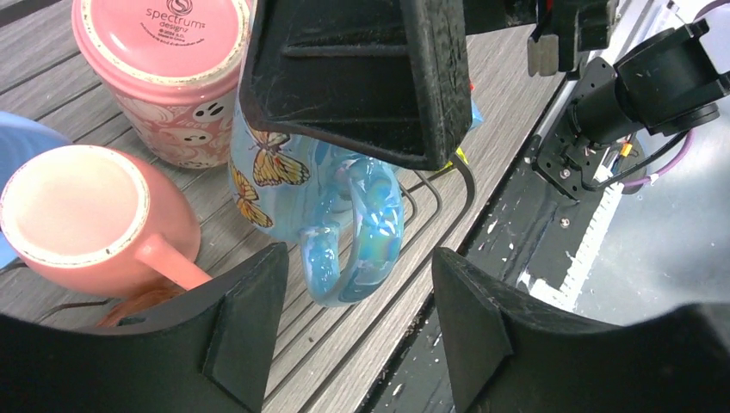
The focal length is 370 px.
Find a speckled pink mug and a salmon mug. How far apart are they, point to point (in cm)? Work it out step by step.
Speckled pink mug: pixel (163, 46), depth ≈ 18.2 cm
Salmon mug: pixel (100, 225), depth ≈ 16.7 cm
Offset across the image ≈ 9.0 cm
Depth offset = 18.2 - 16.7 = 1.5 cm
Straight-line distance = √(offset across the image² + depth offset²) = √(9.0² + 1.5²) = 9.1 cm
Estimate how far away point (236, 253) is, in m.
0.298
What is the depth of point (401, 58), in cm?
7.7
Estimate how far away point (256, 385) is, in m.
0.104
